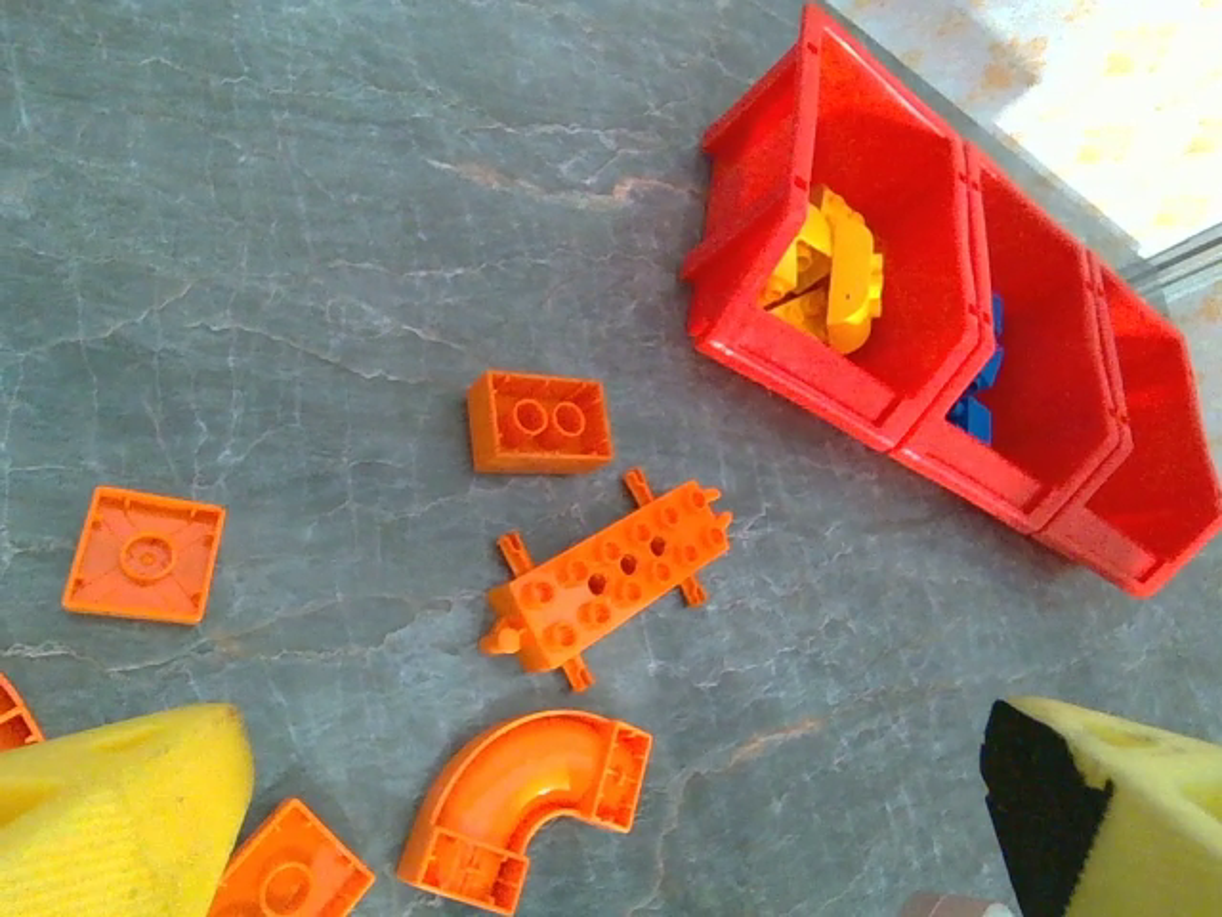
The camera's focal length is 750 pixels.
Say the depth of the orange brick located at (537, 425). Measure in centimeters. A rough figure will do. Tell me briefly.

Depth: 27cm.

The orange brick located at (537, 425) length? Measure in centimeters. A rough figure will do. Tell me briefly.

Looks like 5cm.

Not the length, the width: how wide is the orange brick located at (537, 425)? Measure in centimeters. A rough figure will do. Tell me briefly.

The orange brick located at (537, 425): about 4cm.

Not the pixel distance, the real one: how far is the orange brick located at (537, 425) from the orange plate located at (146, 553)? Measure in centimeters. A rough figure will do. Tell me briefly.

Roughly 13cm.

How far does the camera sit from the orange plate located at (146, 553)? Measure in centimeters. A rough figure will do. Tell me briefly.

Estimated at 20cm.

